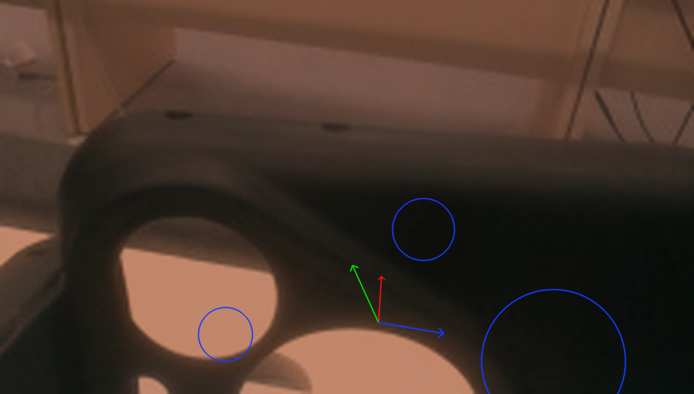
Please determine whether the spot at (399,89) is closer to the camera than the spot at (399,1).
No
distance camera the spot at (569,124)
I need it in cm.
154
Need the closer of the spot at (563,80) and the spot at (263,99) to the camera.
spot at (563,80)
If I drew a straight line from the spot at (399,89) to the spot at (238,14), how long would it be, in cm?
75
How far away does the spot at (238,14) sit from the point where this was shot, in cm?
155
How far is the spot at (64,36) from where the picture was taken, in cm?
161
